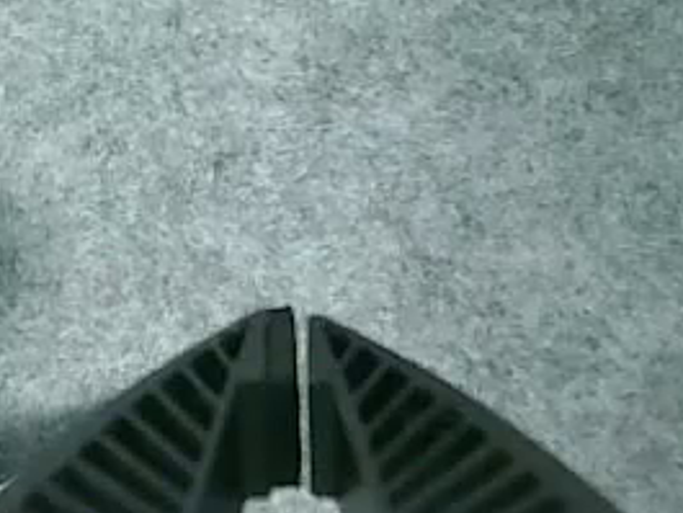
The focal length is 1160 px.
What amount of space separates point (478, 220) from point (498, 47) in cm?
3.9

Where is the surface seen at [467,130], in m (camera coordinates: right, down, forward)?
(0.028, -0.028, 0.257)

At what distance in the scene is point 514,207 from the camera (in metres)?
0.257

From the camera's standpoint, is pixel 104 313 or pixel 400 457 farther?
pixel 104 313

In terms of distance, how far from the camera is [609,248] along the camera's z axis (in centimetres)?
25.5

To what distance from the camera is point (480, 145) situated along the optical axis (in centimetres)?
25.7

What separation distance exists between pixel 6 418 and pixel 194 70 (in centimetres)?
9.2

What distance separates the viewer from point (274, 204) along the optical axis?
0.264m

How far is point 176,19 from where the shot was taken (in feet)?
0.864

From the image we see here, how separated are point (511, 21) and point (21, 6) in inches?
4.46

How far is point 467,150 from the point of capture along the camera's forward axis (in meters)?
0.257

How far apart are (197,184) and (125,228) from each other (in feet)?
0.065

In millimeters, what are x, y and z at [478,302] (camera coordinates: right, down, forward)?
(30, 10, 260)

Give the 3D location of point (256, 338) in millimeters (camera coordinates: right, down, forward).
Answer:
(-9, 9, 129)

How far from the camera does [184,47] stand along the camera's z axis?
10.39 inches

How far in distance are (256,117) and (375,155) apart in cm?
2.9

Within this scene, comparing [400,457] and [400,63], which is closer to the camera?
[400,457]

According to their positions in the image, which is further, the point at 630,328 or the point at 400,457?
the point at 630,328

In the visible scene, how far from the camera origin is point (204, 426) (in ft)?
0.391

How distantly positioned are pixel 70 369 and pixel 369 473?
7.10 inches

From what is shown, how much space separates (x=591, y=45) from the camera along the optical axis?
9.91 inches
